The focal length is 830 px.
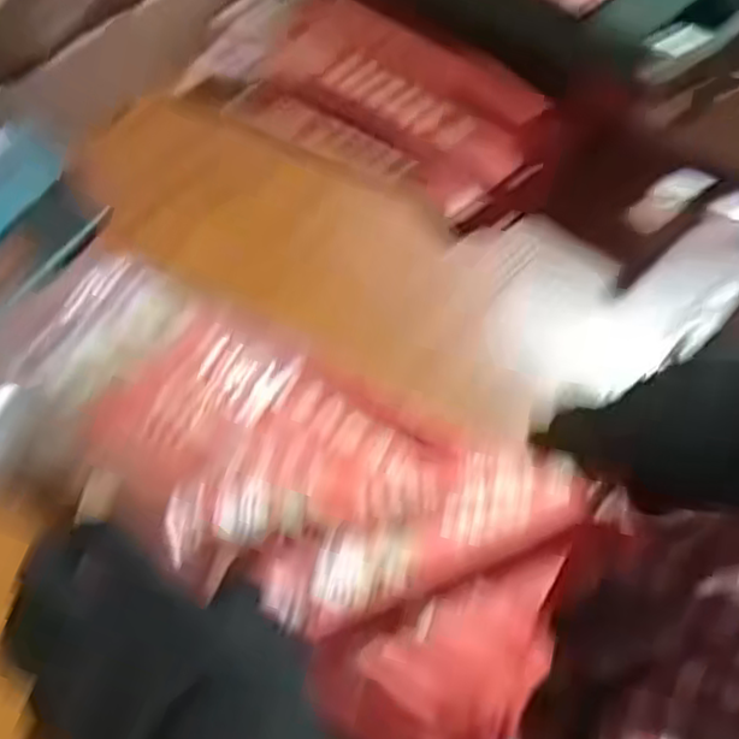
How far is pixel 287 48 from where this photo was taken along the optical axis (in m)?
0.663

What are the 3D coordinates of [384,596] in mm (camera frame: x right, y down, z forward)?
(7, 97, 365)

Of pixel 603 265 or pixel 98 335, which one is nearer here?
pixel 98 335

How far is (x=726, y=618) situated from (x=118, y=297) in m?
0.370

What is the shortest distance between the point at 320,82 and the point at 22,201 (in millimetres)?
241

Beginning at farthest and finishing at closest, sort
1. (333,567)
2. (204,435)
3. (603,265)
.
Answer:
(603,265)
(204,435)
(333,567)

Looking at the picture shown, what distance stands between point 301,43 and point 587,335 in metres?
0.332

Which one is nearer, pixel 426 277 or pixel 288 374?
pixel 288 374

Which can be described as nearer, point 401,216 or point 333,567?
point 333,567

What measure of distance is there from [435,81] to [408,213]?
0.098 m

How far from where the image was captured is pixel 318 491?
0.412 m

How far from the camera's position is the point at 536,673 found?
14.46 inches

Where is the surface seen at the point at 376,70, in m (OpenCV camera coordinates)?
(0.005, -0.229, 0.623)

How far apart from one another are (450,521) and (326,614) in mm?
75

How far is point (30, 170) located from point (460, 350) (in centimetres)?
31.7

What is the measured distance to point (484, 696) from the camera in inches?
14.33

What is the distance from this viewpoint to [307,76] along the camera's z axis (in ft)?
2.152

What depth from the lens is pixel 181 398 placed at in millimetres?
447

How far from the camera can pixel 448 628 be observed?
0.375m

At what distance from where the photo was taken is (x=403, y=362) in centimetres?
58.1

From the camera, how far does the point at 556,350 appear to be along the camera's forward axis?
0.547 metres

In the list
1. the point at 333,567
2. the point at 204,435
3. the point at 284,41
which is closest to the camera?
the point at 333,567

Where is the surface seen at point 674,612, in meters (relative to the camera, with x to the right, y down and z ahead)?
(0.161, 0.127, 0.437)
